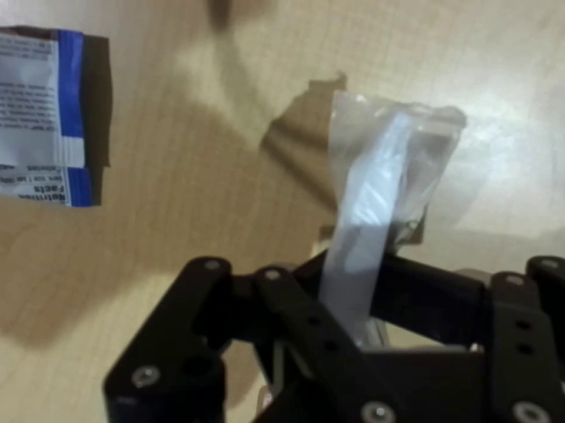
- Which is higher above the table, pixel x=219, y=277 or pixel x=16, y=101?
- pixel x=219, y=277
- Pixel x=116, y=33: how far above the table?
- 0.000 metres
